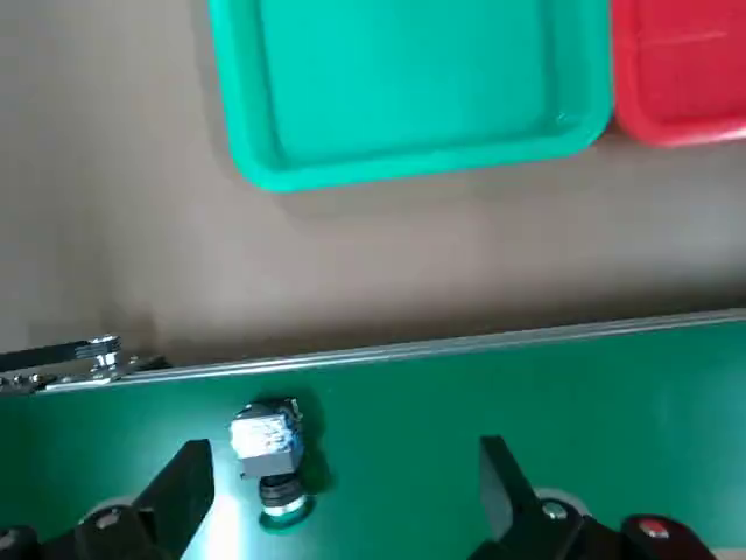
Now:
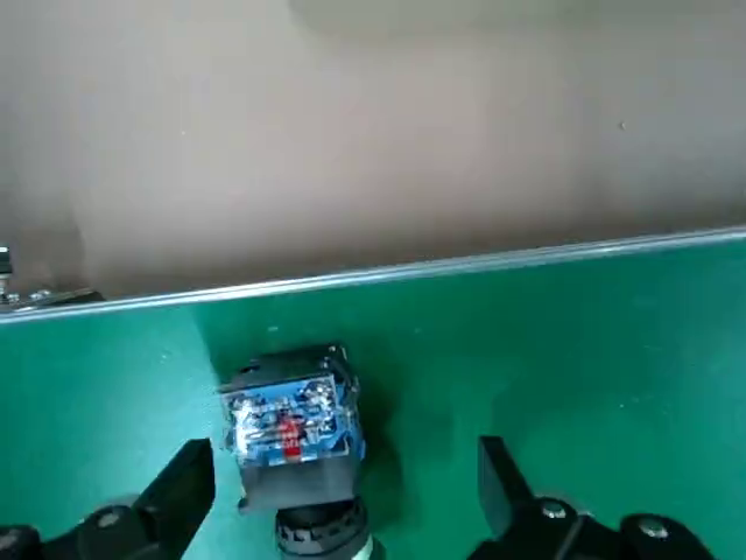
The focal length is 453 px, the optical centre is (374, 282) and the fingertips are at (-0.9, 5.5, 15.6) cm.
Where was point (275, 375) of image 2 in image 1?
[258, 414]
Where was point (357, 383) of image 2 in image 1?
[300, 417]
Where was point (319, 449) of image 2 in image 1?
[277, 449]
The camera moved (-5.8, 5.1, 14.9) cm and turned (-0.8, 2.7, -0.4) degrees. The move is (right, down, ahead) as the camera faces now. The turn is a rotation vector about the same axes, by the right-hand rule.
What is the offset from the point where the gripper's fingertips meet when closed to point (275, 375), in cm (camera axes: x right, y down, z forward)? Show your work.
Match in image 1: (258, 414)
Lens distortion: small
With the camera's turn undone = (258, 414) rotated by (0.8, -2.7, 0.4) degrees = (235, 408)
Shift in x = 235 - 275 = -40 px
Pixels from centre = 235 - 374 = -139 px
Depth = (focal length * move right - pixels from centre * move ahead) / shift = (453 * (-5.8) - (-139) * 14.9) / (-40) = (-2627.4 - (-2071.1)) / (-40) = -556.3 / (-40) = 13.9 cm
Right of the camera = (x - centre x) * depth / focal length = (275 - 374) * 13.9 / 453 = -3.0 cm
Down from the camera = (y - centre y) * depth / focal length = (375 - 282) * 13.9 / 453 = 2.9 cm
Offset = (right, down, depth) - fingertips = (-3.0, 2.9, 13.9) - (-0.9, 5.5, 15.6) = (-2.1, -2.6, -1.7) cm
Would closing now pinch that exact spot? no
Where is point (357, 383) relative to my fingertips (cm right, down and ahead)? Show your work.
Match in image 1: (300, 417)
Lens distortion: small
With the camera's turn undone = (300, 417) rotated by (0.8, -2.7, 0.4) degrees = (277, 411)
Shift in x = 277 - 357 = -80 px
Pixels from centre = 277 - 374 = -97 px
Depth = (focal length * move right - pixels from centre * move ahead) / shift = (453 * (-5.8) - (-97) * 14.9) / (-80) = (-2627.4 - (-1445.3)) / (-80) = -1182.1 / (-80) = 14.8 cm
Right of the camera = (x - centre x) * depth / focal length = (357 - 374) * 14.8 / 453 = -0.6 cm
Down from the camera = (y - centre y) * depth / focal length = (383 - 282) * 14.8 / 453 = 3.3 cm
Offset = (right, down, depth) - fingertips = (-0.6, 3.3, 14.8) - (-0.9, 5.5, 15.6) = (0.3, -2.2, -0.8) cm
Would closing now pinch that exact spot? no
